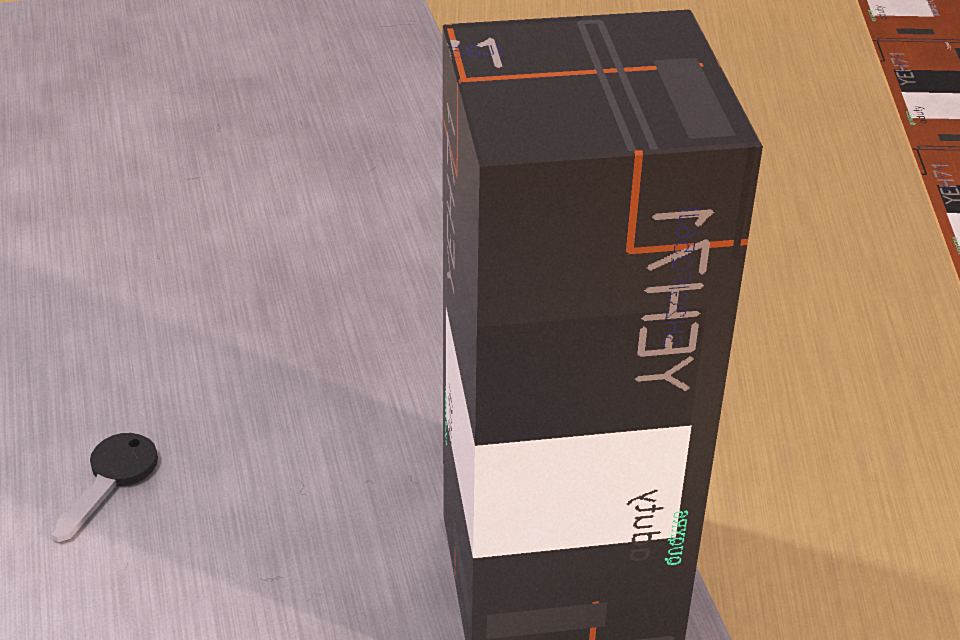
Operator: Estimate the extra distance from the camera to the key seen at x=109, y=473 compared with the box seen at x=586, y=316. Give it in centimetres.
Robot: 14.4 cm
Operator: What's the z-distance of the point at x=579, y=533 from the camera in centimetres?
Robot: 42.9 cm
Operator: closer to camera: the point at x=723, y=439 or the point at x=577, y=177?
Robot: the point at x=577, y=177
Operator: At what distance from the camera does the point at x=659, y=104 appear in centimetres?
Robot: 36.4 cm
Operator: I want to know how far the box seen at x=586, y=316 is from the key seen at x=109, y=473. Give it in centimetres.
Robot: 21.7 cm
